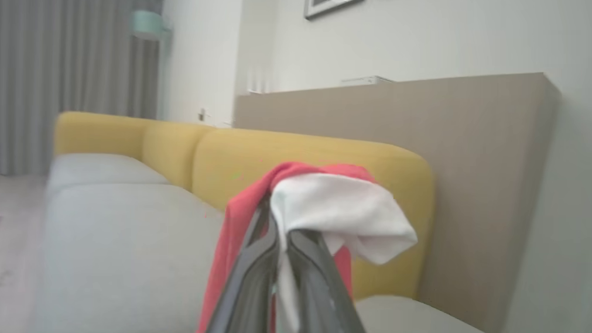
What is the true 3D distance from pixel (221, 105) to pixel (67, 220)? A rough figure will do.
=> ~1299 millimeters.
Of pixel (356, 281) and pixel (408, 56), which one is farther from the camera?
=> Pixel (408, 56).
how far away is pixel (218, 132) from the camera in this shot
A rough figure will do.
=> ~1423 millimeters.
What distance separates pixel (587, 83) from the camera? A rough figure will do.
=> ~805 millimeters.
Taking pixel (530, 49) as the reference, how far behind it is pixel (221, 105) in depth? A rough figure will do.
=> ~1026 millimeters.
